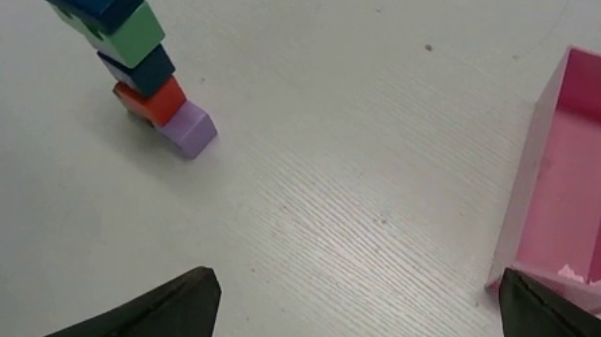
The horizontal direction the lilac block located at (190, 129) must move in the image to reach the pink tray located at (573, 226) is right.
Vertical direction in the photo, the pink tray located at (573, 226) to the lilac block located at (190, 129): up.
